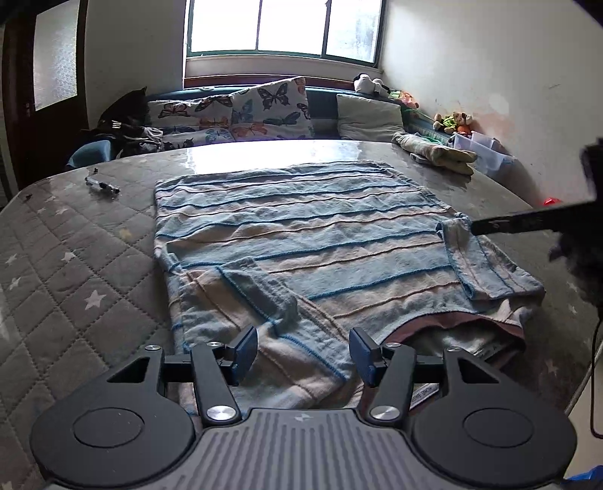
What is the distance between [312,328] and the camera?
19.4cm

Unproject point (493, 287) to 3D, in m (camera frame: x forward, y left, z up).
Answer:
(0.245, -0.201, -0.025)

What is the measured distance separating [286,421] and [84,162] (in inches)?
57.41

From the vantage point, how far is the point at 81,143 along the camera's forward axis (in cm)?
107.3

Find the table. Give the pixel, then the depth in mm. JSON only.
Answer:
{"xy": [75, 264], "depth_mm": 222}

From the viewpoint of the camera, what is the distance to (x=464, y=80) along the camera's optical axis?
5.199 feet

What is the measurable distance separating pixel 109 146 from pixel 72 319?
1.350 m

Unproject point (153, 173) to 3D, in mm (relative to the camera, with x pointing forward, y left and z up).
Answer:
(412, 261, 156)

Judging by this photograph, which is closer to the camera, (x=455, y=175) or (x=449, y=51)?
(x=455, y=175)

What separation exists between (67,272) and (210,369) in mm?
254

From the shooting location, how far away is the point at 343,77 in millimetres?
2382

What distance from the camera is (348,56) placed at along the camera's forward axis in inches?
92.50

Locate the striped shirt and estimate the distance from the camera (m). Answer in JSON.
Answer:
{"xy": [301, 234], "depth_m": 0.298}

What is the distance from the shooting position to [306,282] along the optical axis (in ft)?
0.775

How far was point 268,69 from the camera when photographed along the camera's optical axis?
2135 mm

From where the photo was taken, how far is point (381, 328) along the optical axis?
20.2 centimetres

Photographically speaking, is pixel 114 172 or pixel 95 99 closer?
pixel 114 172

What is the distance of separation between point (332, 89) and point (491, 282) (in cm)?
226.5

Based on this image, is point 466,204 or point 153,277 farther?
point 466,204
